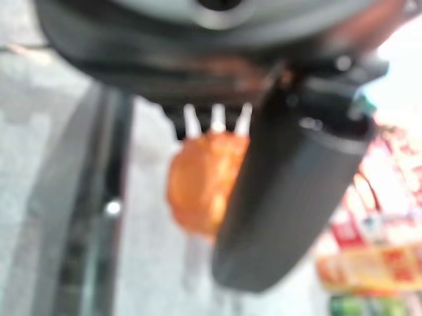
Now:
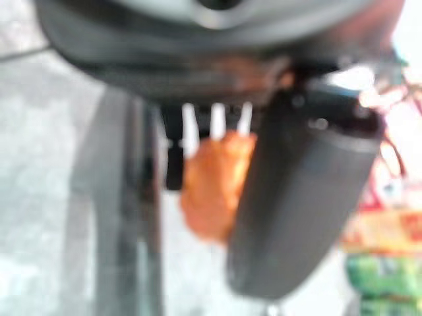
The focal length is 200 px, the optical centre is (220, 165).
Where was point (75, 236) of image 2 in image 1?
[22, 266]
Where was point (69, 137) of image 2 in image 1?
[35, 153]
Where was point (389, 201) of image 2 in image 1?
[369, 235]
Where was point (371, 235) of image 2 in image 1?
[354, 272]
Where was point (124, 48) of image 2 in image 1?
on the gripper
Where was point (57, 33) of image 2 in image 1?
on the gripper
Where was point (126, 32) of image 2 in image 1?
on the gripper
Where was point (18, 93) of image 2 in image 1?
out of view
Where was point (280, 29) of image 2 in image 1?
on the gripper
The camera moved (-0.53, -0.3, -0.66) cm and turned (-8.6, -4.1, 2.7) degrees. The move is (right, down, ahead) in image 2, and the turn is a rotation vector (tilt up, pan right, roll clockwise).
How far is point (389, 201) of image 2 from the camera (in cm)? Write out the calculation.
In image 1: (369, 235)
Lens distortion: small
Without the rotation = (369, 235) rotated by (8.6, 4.1, -2.7) degrees = (389, 198)
Disparity in y = 198 - 201 = -3 px, too small to triangulate
Estimated depth: about 34.3 cm
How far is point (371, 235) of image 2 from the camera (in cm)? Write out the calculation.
In image 1: (354, 272)
Lens distortion: small
Without the rotation = (354, 272) rotated by (8.6, 4.1, -2.7) degrees = (370, 234)
Disparity in x = 370 - 371 = -1 px, too small to triangulate
Estimated depth: about 32.6 cm
